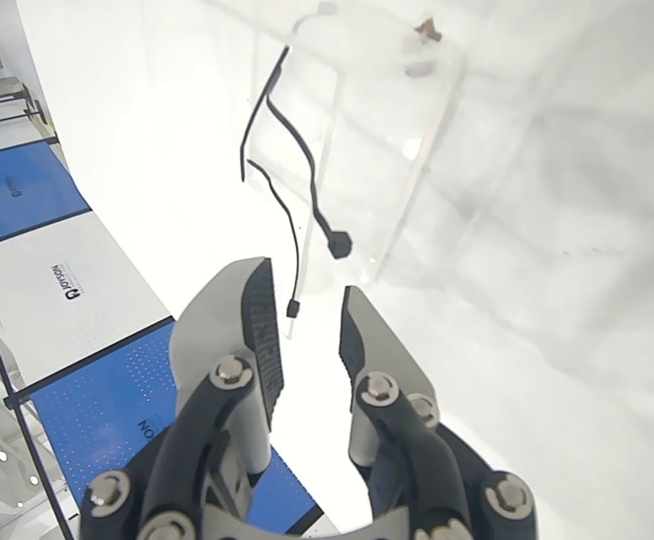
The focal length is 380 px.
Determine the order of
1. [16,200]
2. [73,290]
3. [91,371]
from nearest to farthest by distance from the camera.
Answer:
[91,371]
[73,290]
[16,200]

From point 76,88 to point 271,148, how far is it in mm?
326

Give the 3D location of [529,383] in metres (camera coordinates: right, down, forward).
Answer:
(0.064, 0.036, 0.121)

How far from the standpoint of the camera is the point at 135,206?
37.5 centimetres

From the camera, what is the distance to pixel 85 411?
5.959 feet

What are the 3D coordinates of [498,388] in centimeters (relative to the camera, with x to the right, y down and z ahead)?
(5.9, 4.1, 13.1)

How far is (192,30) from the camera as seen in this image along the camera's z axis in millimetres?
177

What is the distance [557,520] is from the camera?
133 millimetres

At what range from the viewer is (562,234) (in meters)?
0.096

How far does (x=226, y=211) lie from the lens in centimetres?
22.9

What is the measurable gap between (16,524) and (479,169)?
617.1 cm

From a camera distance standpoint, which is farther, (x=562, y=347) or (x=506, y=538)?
(x=562, y=347)

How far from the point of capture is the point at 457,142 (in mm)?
106

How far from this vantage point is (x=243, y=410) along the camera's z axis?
8.2 centimetres

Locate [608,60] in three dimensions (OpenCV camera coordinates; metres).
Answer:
(0.054, -0.041, 0.075)

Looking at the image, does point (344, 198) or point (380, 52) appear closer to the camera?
point (380, 52)

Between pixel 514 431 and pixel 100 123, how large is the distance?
416 millimetres

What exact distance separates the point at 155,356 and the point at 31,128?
9.523 ft

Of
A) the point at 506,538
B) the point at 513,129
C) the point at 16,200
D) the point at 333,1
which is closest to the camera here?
the point at 506,538

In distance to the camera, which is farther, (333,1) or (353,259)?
(353,259)

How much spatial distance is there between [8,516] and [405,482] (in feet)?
20.680

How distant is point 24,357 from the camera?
1.958 meters

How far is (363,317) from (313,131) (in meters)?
0.075
